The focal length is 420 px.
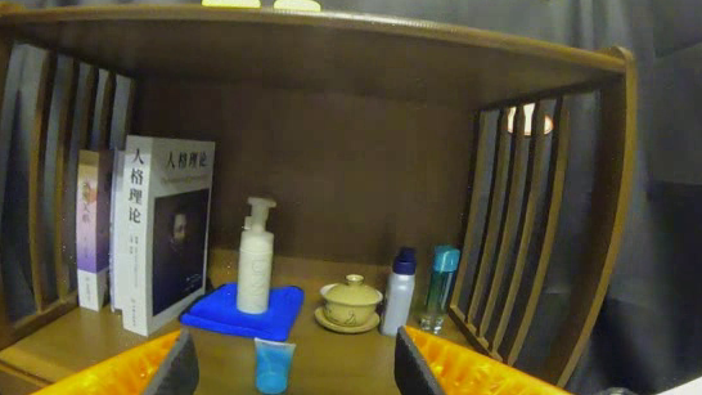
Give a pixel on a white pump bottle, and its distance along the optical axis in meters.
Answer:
[256, 259], 0.509 meters

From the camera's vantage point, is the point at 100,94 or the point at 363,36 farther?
the point at 100,94

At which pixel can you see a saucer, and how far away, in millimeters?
(349, 326), 511 millimeters

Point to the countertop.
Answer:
(347,391)

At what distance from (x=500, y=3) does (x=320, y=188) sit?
35.47 inches

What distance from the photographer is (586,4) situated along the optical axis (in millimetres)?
1075

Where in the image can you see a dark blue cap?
(405,263)

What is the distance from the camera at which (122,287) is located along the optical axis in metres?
0.411

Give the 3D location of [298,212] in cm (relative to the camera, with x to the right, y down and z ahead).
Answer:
(-7.6, 2.7, 61.4)

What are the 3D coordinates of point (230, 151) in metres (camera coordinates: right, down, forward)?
(-0.174, -0.076, 0.592)

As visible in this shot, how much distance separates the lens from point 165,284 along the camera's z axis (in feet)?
1.476

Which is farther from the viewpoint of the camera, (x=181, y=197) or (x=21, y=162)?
(x=21, y=162)

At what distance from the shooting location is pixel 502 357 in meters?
0.436

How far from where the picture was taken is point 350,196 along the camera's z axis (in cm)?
61.7

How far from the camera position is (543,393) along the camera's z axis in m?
0.097

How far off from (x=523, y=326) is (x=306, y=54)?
371 mm

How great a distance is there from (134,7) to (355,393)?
0.436m

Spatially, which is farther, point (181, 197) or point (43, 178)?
point (181, 197)

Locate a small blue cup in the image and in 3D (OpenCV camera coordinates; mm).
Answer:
(274,366), at (-65, 182, 360)

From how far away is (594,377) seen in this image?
0.949 meters

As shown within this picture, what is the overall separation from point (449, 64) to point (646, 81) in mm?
933

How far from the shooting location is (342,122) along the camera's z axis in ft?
1.969
